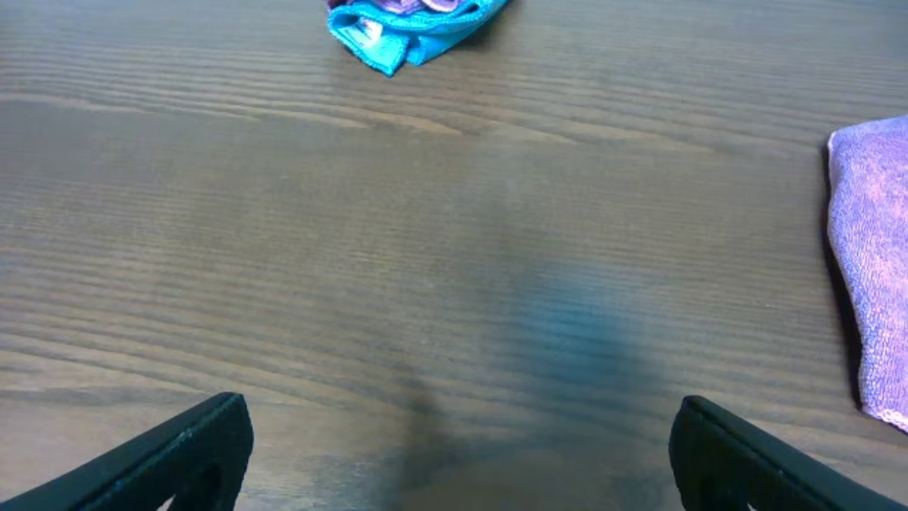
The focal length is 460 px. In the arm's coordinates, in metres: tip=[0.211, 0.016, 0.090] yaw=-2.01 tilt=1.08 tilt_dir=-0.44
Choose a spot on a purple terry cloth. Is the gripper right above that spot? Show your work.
Purple terry cloth: pixel (868, 146)
Where the gripper would land: (453, 498)
Offset right in the image: about 0.239 m
Offset up in the image: about 0.180 m
Image right, in the arm's axes = (cos(yaw), sin(yaw)) = (cos(-2.01), sin(-2.01)) = (-0.425, -0.905)
Image up, in the arm's axes = (-sin(yaw), cos(yaw)) = (0.905, -0.425)
Move = offset right * image right + offset up * image up = 0.239 * (-0.425, -0.905) + 0.180 * (0.905, -0.425) = (0.061, -0.293) m
Goal = tip + move = (0.211, 0.016) + (0.061, -0.293) = (0.272, -0.277) m
Distance to move = sqrt(0.061^2 + (-0.293)^2) = 0.299 m
Lined up (within 0.02 m)? 0.299 >= 0.02, so no
